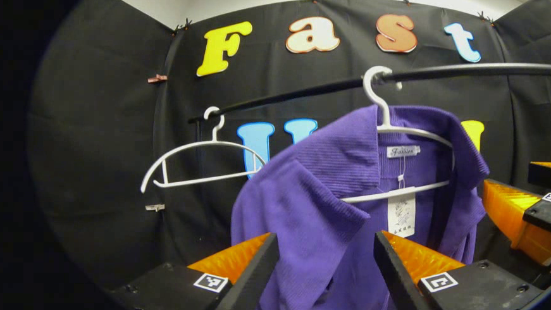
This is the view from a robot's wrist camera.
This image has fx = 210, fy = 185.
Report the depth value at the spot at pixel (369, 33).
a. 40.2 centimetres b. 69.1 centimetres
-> b.
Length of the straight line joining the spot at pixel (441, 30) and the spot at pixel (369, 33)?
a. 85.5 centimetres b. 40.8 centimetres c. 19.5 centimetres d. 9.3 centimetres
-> b.
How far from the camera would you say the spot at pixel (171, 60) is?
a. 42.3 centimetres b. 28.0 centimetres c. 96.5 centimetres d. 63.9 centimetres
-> c.
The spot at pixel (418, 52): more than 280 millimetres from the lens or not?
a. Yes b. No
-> a.
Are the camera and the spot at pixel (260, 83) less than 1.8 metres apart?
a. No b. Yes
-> b.
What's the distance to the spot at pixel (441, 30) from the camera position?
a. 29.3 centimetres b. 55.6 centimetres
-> b.
